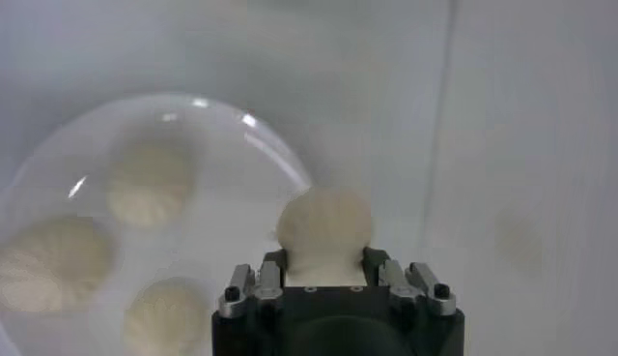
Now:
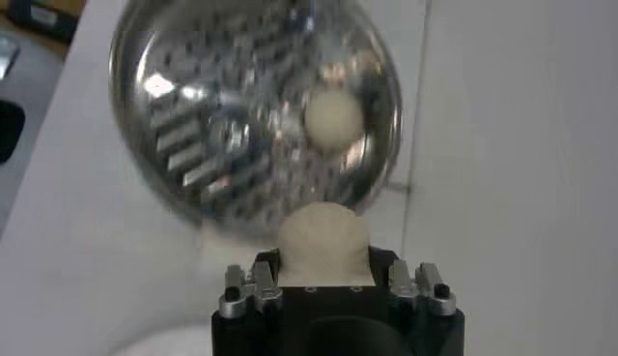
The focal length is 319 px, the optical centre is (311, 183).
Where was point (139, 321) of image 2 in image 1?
[116, 96]
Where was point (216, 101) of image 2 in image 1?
out of view
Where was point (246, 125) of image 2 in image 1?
out of view
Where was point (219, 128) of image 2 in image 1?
out of view
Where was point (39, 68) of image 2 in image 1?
out of view
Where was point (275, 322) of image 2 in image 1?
on the gripper
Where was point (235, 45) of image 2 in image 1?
out of view
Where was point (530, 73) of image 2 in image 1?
out of view
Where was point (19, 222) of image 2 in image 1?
out of view
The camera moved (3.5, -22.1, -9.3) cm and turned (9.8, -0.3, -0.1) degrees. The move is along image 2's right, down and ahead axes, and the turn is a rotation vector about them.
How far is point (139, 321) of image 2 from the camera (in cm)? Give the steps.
In image 1: (116, 96)
Lens distortion: small
Without the rotation = (116, 96) rotated by (-9.8, 0.3, 0.1) degrees = (124, 152)
Disparity in y = 152 - 321 = -169 px
Pixels from centre = 152 - 183 = -31 px
Depth = (focal length * move down - pixels from centre * move ahead) / disparity = (319 * (-22.1) - (-31) * (-9.3)) / (-169) = (-7049.9 - 288.3) / (-169) = -7338.2 / (-169) = 43.4 cm
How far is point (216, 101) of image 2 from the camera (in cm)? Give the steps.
In image 1: out of view, so can't triangulate
Depth ~ 36.4 cm
